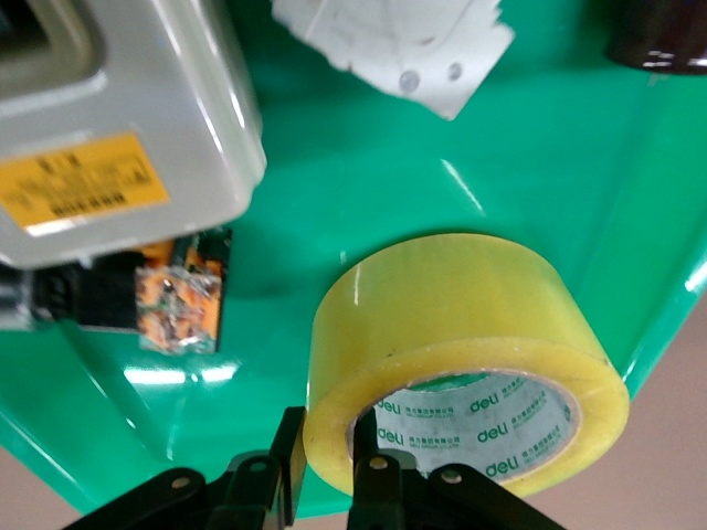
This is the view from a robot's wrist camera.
Which one is closer up, the surface at 667,377 or the surface at 579,483?
the surface at 667,377

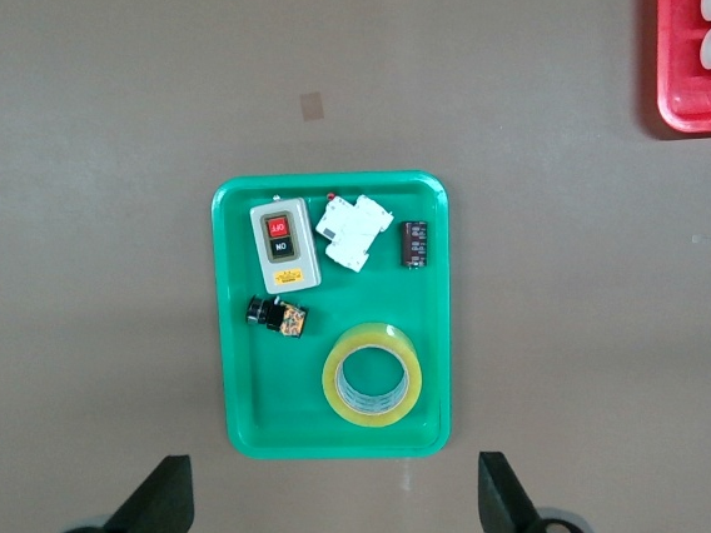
Which one is closer up, the surface at 508,504 or the surface at 533,399?
the surface at 508,504

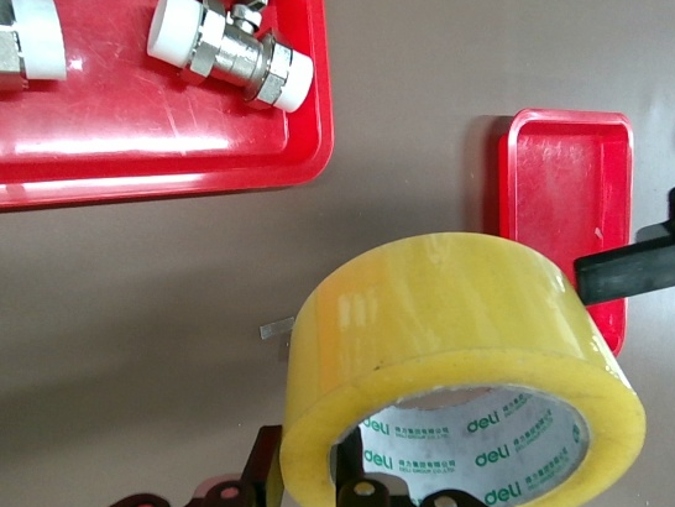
Which one is closer up, the surface at 632,435 or the surface at 497,449?
the surface at 632,435

